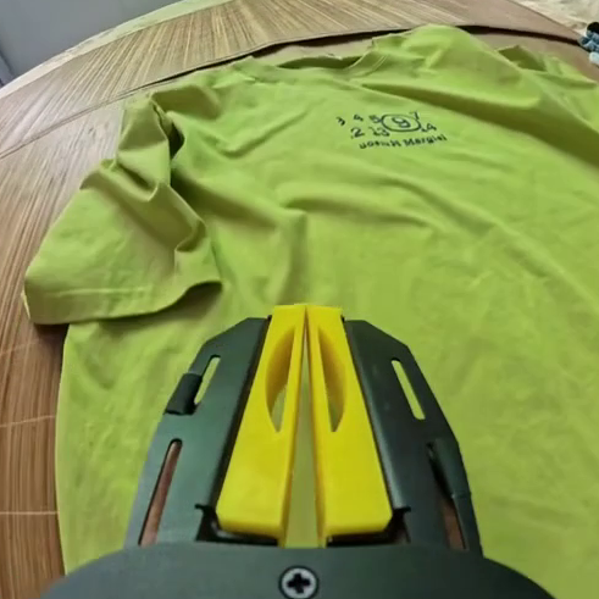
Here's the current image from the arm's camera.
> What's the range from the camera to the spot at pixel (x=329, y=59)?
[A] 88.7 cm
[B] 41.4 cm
[B]
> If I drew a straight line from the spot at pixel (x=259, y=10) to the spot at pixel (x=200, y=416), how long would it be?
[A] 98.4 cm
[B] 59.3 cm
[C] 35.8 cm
[A]
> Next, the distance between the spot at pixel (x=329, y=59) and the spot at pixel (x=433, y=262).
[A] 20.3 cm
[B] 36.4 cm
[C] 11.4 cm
[B]
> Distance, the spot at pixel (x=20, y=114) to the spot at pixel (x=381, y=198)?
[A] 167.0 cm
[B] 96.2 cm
[B]
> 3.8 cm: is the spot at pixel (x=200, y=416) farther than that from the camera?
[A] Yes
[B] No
[A]
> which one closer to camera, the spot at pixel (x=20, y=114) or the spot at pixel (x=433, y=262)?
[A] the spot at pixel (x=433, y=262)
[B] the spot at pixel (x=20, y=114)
[A]
